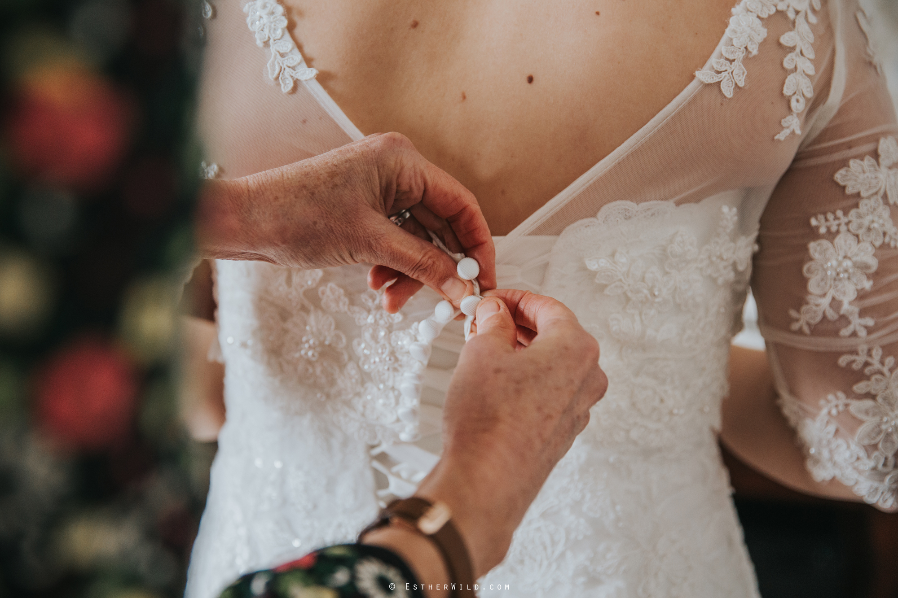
**Set the gripper width for the wristwatch: how wide is it?
A: 6.0 centimetres B: 11.9 centimetres**
A

